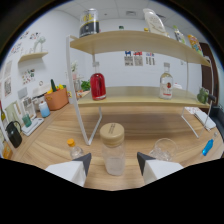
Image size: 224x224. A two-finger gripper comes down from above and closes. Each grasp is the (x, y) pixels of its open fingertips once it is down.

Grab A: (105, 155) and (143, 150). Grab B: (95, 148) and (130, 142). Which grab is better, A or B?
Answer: B

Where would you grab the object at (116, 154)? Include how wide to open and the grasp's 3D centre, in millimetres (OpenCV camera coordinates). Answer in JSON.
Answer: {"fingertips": [[96, 144], [130, 141]], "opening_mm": 61, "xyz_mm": [2, 55, 147]}

